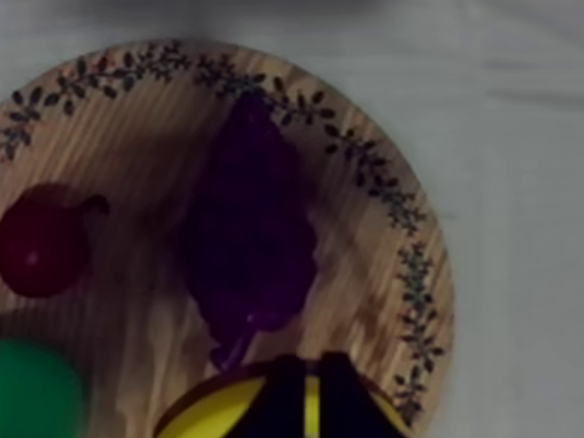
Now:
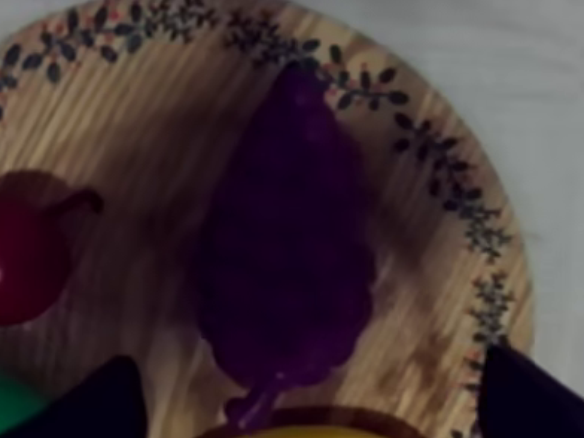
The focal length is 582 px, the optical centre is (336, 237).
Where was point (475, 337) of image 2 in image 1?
[405, 297]
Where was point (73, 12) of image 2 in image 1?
[81, 61]
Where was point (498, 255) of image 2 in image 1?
[416, 229]
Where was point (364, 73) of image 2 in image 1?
[300, 97]
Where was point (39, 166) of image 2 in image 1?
[59, 179]
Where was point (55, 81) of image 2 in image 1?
[70, 113]
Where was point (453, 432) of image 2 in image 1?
[396, 377]
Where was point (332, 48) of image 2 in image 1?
[275, 79]
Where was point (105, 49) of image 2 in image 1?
[107, 89]
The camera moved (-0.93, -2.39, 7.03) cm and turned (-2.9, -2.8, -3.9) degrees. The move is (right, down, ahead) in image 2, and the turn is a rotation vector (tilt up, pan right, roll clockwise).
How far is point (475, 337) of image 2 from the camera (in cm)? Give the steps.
Match in image 1: (405, 297)
Lens distortion: small
With the camera's turn undone = (405, 297) rotated by (2.9, 2.8, 3.9) degrees = (430, 273)
Shift in y = 273 − 337 = -64 px
Pixels from centre = 273 − 237 = 36 px
Depth = (focal length × move down − pixels from centre × move ahead) ÷ shift = (582 × (-2.39) − 36 × 7.03) ÷ (-64) = (-1390.98 − 253.08) ÷ (-64) = -1644.06 ÷ (-64) = 25.7 cm
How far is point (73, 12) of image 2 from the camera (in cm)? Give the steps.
Match in image 1: (81, 61)
Lens distortion: too large to triangulate
Depth ≈ 18.7 cm
